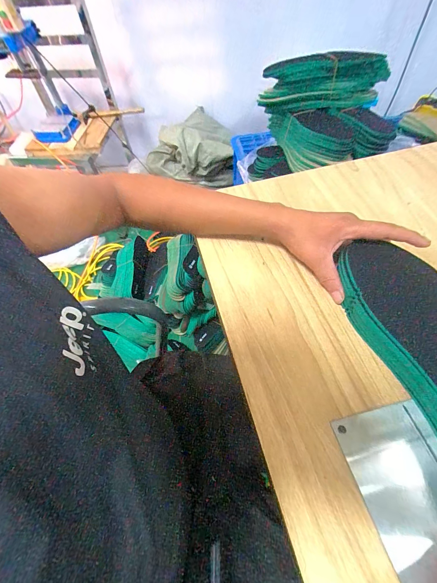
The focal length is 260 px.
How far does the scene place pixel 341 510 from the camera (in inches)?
8.34

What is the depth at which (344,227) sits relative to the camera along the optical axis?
0.953ft

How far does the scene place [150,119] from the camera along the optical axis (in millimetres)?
1582

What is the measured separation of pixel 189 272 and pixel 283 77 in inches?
22.17

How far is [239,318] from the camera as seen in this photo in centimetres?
30.9

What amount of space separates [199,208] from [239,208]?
0.172 ft

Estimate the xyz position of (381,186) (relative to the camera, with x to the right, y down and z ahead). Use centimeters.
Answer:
(26.7, -17.2, 42.9)

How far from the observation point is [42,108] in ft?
4.674

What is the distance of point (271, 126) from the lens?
2.574 ft

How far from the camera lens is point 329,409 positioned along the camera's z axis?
9.91 inches

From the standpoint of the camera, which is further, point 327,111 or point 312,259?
point 327,111

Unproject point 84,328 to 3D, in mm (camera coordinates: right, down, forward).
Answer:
(-126, 35, 246)

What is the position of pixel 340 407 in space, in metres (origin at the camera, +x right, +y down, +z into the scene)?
(0.118, 0.112, 0.253)

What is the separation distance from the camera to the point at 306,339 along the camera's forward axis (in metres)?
0.295

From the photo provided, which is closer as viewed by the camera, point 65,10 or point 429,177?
point 429,177

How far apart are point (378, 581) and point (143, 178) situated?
434 millimetres

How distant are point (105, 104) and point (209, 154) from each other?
0.610 metres

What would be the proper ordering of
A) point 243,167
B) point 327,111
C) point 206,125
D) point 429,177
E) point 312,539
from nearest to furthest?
point 312,539 < point 429,177 < point 327,111 < point 243,167 < point 206,125

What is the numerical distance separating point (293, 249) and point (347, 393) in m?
0.171

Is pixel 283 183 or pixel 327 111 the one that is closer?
pixel 283 183

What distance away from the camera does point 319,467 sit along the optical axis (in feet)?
0.752

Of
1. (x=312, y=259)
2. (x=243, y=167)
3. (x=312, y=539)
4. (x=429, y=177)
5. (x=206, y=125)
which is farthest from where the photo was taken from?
(x=206, y=125)

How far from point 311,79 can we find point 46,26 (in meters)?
1.183
